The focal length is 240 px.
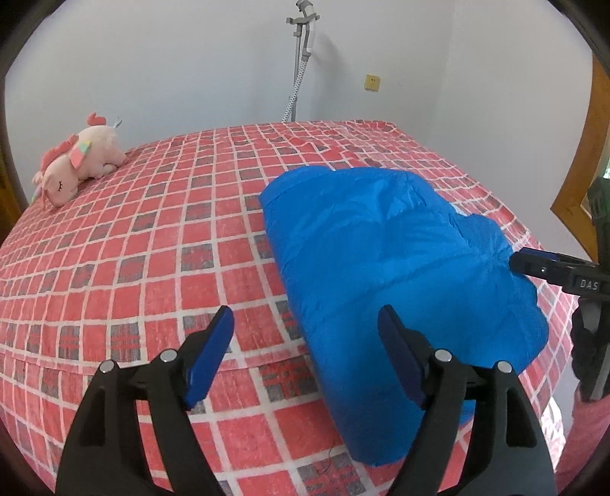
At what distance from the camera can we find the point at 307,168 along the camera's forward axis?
284mm

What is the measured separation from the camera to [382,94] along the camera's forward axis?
1.061m

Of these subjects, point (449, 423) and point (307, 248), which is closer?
point (449, 423)

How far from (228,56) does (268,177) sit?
2.807 ft

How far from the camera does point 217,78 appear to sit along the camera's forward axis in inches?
31.29

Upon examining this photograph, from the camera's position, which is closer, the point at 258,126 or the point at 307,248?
the point at 307,248

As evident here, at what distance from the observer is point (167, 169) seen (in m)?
0.427

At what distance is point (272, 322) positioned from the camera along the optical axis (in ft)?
0.674

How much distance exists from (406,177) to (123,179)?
564 millimetres

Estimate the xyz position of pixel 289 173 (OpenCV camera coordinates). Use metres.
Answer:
(-0.021, -0.098, 0.286)

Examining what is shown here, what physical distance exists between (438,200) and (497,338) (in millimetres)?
158

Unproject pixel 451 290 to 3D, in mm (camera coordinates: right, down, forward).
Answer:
(103, 28, 142)

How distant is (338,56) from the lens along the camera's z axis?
859 millimetres

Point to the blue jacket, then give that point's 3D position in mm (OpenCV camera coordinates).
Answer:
(381, 244), at (60, -5, 179)

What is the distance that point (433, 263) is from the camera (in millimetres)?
160

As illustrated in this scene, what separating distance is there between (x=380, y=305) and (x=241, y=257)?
0.561ft

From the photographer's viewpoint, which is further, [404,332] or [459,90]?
[459,90]

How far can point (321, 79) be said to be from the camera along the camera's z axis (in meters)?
0.942
